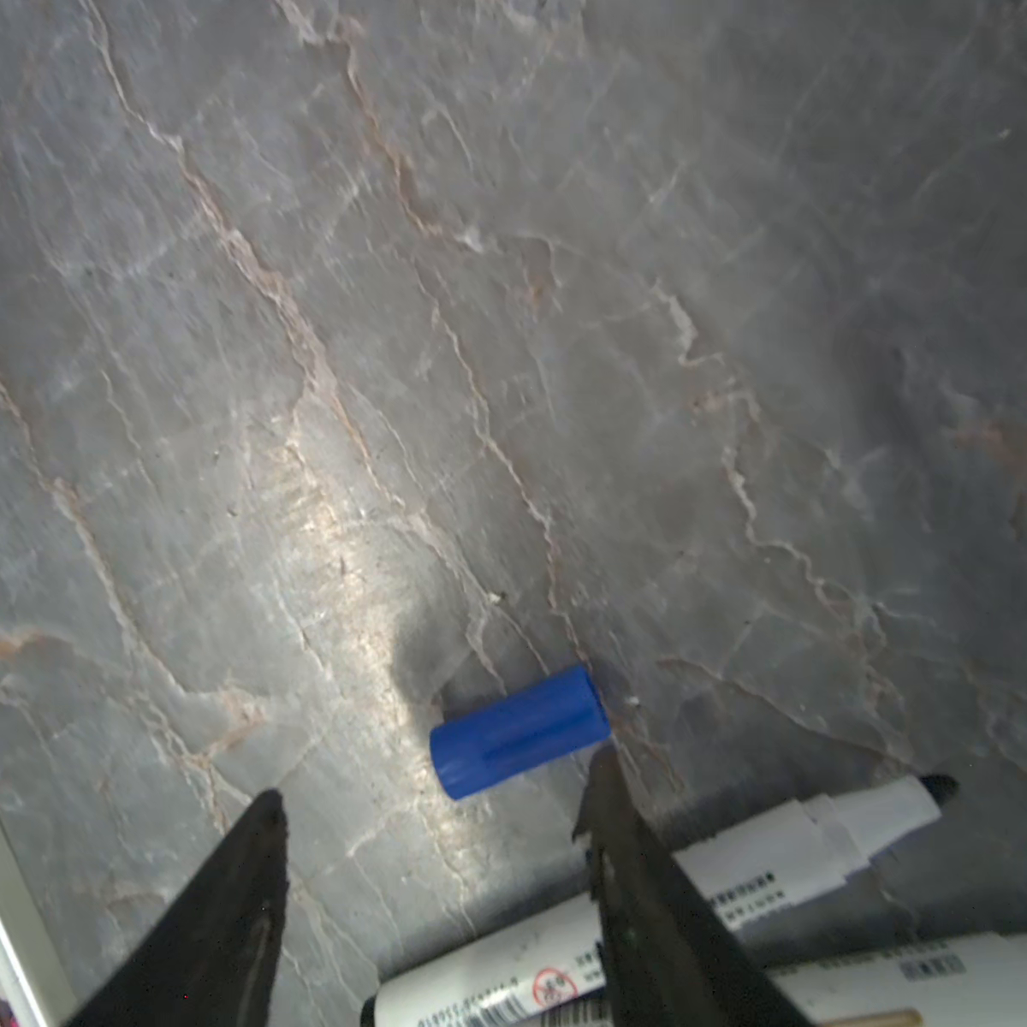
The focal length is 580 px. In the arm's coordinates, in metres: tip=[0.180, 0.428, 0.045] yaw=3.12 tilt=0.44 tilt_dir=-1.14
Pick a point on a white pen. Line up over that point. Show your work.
White pen: pixel (790, 853)
Going straight down, the gripper lands at: (452, 757)
Error right in the picture ≈ 0.062 m
Error up in the picture ≈ -0.011 m
Picture right, in the arm's axes = (cos(yaw), sin(yaw)) = (cos(3.12), sin(3.12)) = (-1.000, 0.022)
Picture up, in the arm's axes = (-sin(yaw), cos(yaw)) = (-0.022, -1.000)
Move = error right × picture right + error up × picture up = 0.062 × (-1.000, 0.022) + (-0.011) × (-0.022, -1.000) = (-0.062, 0.012) m
New position = tip + move = (0.180, 0.428) + (-0.062, 0.012) = (0.118, 0.440) m
Distance to move = √((-0.062)² + 0.012²) = 0.063 m
Already lined up (within 0.02 m)? 0.063 ≥ 0.02, so no
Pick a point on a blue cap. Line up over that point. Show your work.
Blue cap: pixel (544, 721)
Going straight down, the gripper lands at: (452, 757)
Error right in the picture ≈ 0.018 m
Error up in the picture ≈ 0.008 m
Picture right, in the arm's axes = (cos(yaw), sin(yaw)) = (cos(3.12), sin(3.12)) = (-1.000, 0.022)
Picture up, in the arm's axes = (-sin(yaw), cos(yaw)) = (-0.022, -1.000)
Move = error right × picture right + error up × picture up = 0.018 × (-1.000, 0.022) + 0.008 × (-0.022, -1.000) = (-0.018, -0.008) m
New position = tip + move = (0.180, 0.428) + (-0.018, -0.008) = (0.162, 0.420) m
Distance to move = √((-0.018)² + (-0.008)²) = 0.01970 m
Already lined up (within 0.02 m)? 0.01970 < 0.02, so yes
